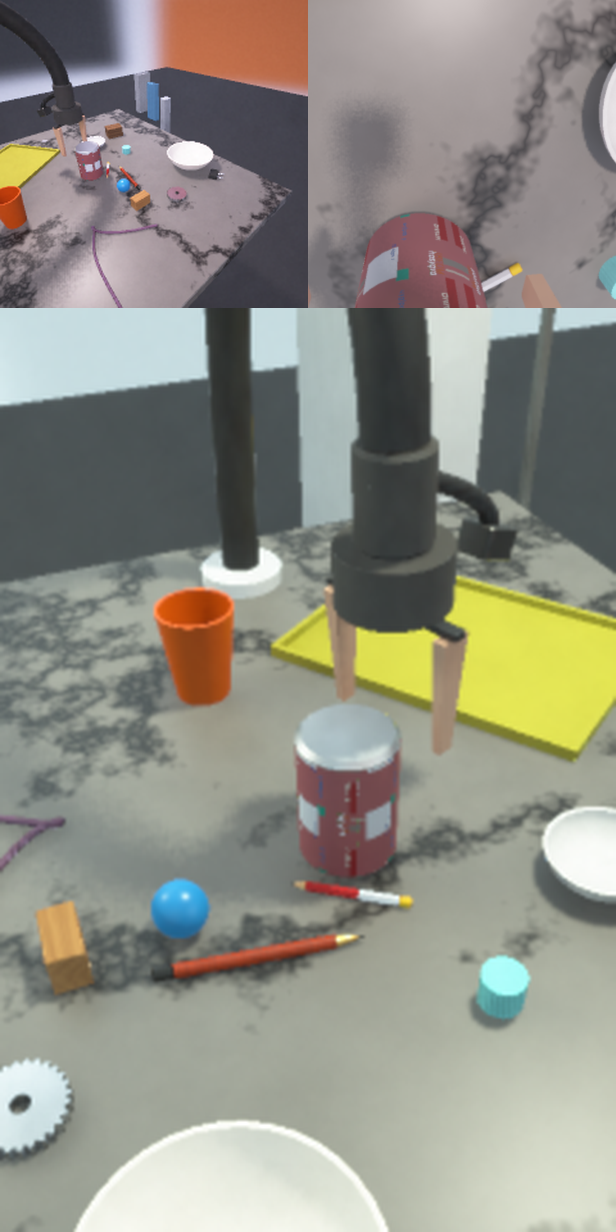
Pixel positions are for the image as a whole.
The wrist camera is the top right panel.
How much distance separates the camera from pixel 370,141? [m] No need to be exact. Its depth is about 0.19 m.
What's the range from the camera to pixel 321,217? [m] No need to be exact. 0.20 m, roughly.
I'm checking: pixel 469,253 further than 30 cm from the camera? no
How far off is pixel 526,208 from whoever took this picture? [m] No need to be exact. I'd say 0.22 m.
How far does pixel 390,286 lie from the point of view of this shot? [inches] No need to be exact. Approximately 5 in.
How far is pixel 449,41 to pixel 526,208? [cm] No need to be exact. approx 12 cm
